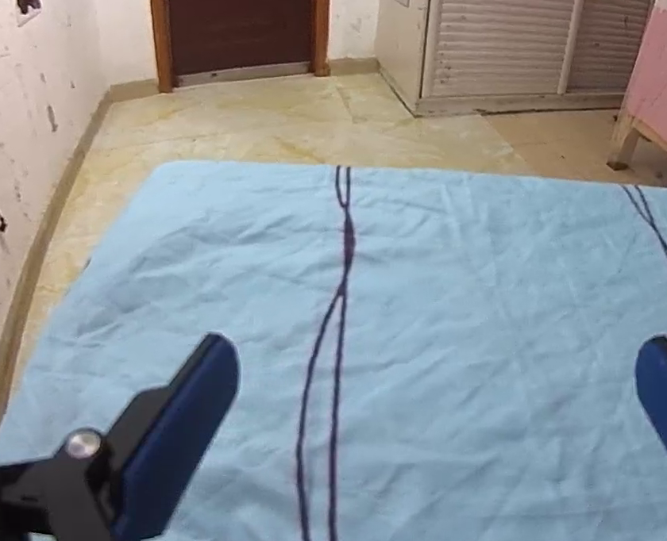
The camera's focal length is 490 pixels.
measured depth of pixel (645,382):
0.099 meters
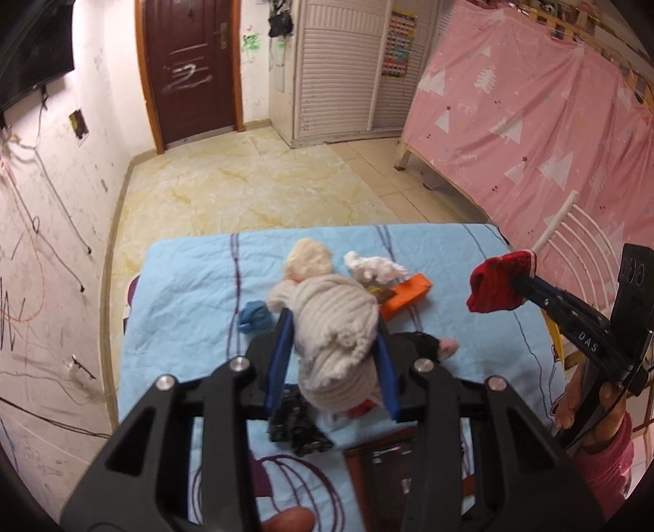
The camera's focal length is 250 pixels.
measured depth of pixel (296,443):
0.153 meters
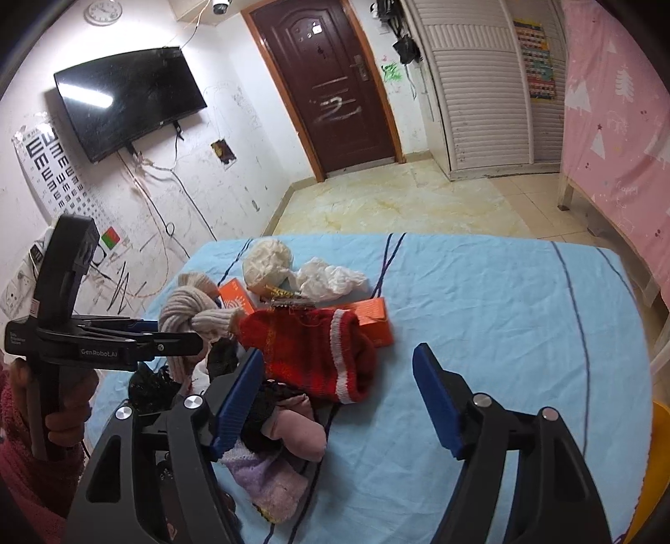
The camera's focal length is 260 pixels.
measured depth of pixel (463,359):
0.146 meters
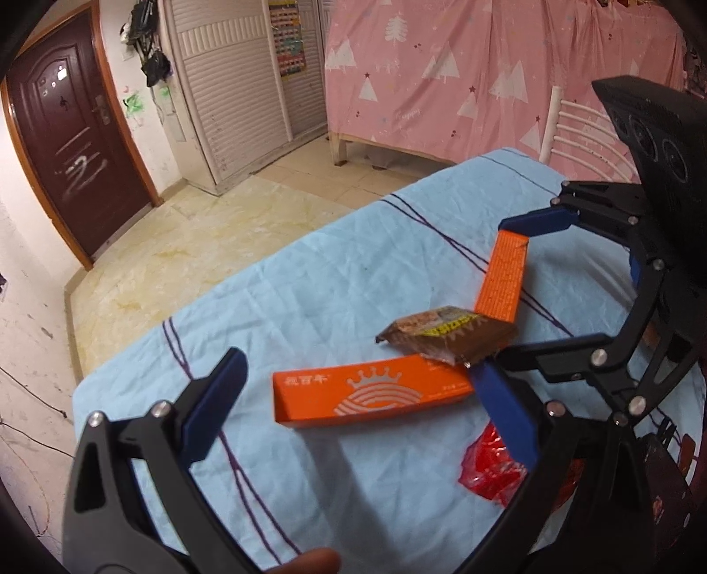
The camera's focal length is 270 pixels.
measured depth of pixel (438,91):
1.103 meters
